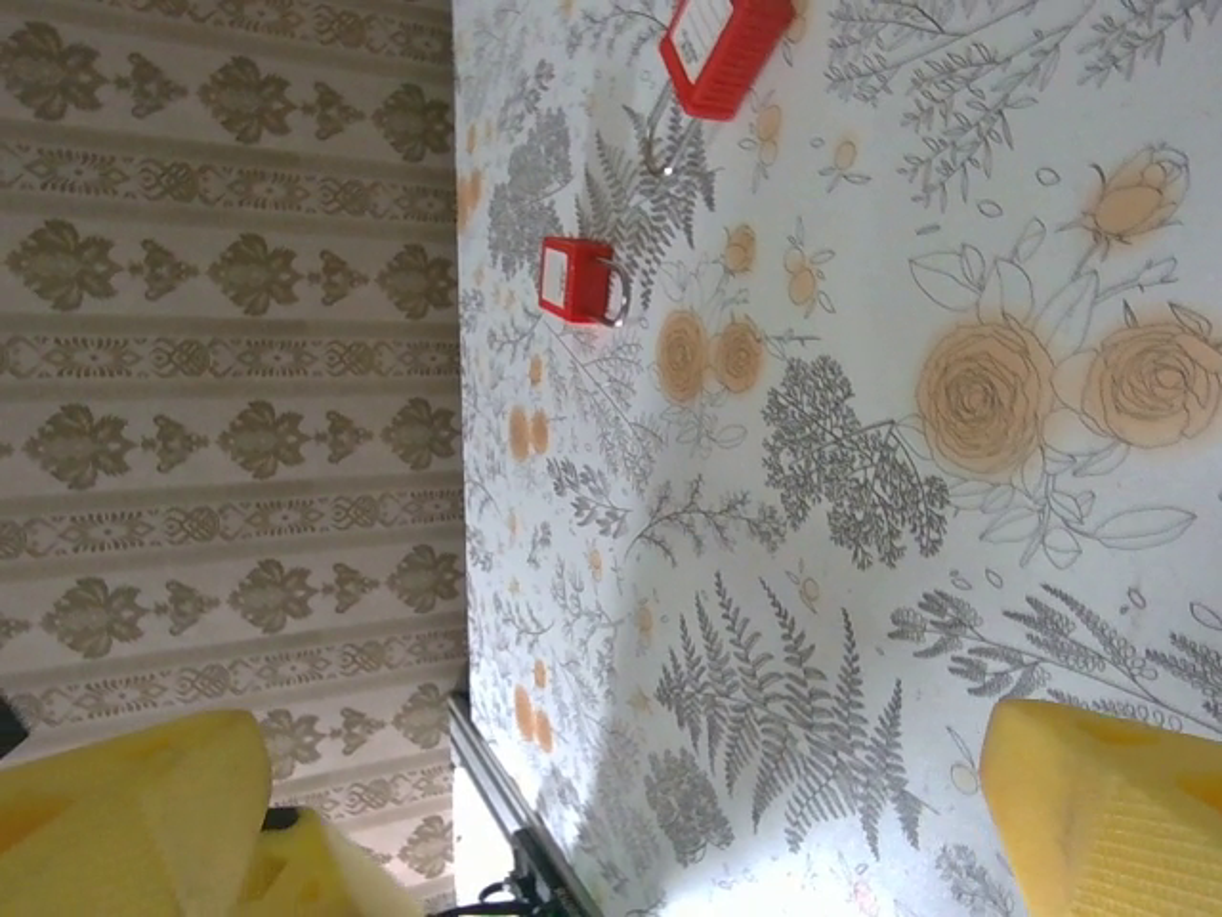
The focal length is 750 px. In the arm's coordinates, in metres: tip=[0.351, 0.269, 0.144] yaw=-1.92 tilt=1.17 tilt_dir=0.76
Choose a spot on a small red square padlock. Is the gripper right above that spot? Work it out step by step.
Small red square padlock: at (579, 266)
Spot straight below the gripper: (1205, 618)
Offset right in the picture ≈ -0.257 m
Offset up in the picture ≈ 0.125 m
Picture right, in the arm's axes = (cos(yaw), sin(yaw)) = (cos(-1.92), sin(-1.92)) = (-0.342, -0.940)
Picture up, in the arm's axes = (-sin(yaw), cos(yaw)) = (0.940, -0.342)
Move = offset right * picture right + offset up * picture up = -0.257 * (-0.342, -0.940) + 0.125 * (0.940, -0.342) = (0.205, 0.199) m
Target = tip + move = (0.351, 0.269) + (0.205, 0.199) = (0.556, 0.468) m
Length of the move = sqrt(0.205^2 + 0.199^2) = 0.286 m
Lined up (within 0.02 m)? 0.286 >= 0.02, so no
